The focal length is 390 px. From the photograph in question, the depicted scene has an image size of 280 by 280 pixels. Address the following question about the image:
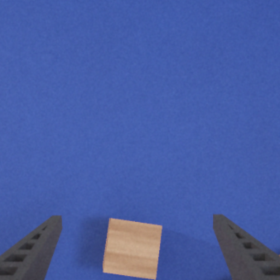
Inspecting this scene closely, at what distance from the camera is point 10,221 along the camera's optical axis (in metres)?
0.267

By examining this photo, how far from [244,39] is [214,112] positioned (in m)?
0.067

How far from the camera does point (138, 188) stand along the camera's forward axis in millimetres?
281

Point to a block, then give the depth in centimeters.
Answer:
(132,249), 24.1 centimeters

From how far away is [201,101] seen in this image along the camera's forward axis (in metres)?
0.299

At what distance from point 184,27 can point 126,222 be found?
16.1 cm

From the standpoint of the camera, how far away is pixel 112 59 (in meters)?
0.298

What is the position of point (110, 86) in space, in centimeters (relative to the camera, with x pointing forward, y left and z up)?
(29.3, 2.2, 4.0)

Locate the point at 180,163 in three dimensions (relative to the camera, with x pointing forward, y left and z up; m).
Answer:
(0.288, -0.030, -0.017)

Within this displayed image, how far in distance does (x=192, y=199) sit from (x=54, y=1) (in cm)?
18.5

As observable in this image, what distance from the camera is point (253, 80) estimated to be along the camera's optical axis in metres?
0.306

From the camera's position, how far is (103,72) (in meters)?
0.295

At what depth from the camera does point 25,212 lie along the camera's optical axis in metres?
0.269

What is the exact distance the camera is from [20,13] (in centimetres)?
29.7
